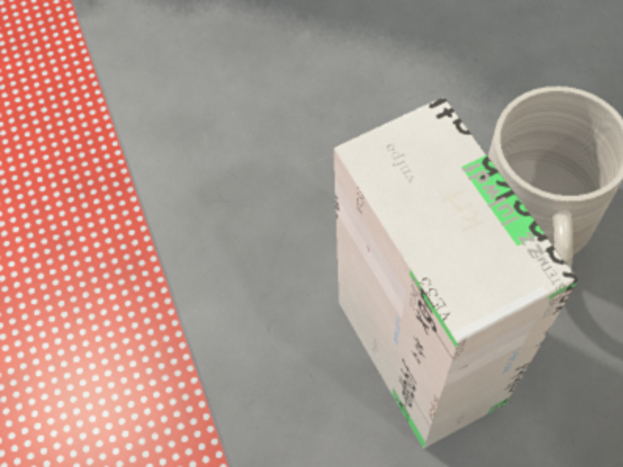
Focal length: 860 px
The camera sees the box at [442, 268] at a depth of 34.3 centimeters.
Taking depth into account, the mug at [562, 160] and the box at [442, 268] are 24.6 centimeters apart.
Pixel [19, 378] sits 116.6 centimeters from the camera.
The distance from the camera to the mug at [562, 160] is 55.5 centimeters.
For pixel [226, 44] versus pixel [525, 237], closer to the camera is pixel [525, 237].
